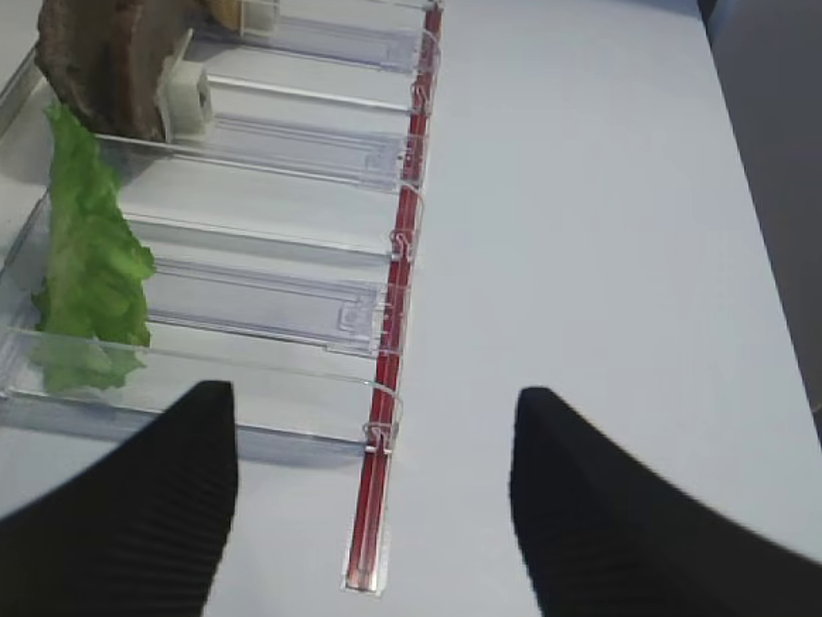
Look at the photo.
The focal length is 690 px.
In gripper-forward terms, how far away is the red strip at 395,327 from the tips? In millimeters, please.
About 193 millimeters along the axis.
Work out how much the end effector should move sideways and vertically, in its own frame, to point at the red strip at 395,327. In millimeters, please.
Move the gripper 7 millimeters to the right and 75 millimeters down.
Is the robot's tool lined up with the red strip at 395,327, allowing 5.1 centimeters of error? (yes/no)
No
